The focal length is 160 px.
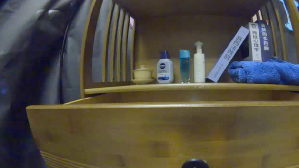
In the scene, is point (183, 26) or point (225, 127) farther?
point (183, 26)

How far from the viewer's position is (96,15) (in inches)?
15.24

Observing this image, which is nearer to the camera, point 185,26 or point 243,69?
point 243,69

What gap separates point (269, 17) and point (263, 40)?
0.113 metres

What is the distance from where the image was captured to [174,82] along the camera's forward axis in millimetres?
644

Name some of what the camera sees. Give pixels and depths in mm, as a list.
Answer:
- blue towel (267, 71): 262 mm
- countertop (192, 86): 308 mm
- drawer (192, 135): 146 mm

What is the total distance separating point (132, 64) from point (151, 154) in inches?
22.65

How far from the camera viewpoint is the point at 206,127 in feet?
0.466

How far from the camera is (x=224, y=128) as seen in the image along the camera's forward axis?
137mm

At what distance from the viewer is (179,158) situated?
14.9cm

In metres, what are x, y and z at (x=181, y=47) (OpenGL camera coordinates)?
(0.130, 0.187, -0.662)

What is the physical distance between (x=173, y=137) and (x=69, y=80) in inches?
28.04

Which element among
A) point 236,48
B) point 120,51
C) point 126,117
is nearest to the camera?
point 126,117

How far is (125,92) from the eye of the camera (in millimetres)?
361

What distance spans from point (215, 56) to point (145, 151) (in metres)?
0.585

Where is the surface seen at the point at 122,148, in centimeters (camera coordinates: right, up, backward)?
(-3.6, -8.3, -16.8)

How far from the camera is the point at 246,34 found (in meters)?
0.438

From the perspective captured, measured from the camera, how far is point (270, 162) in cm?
11.5
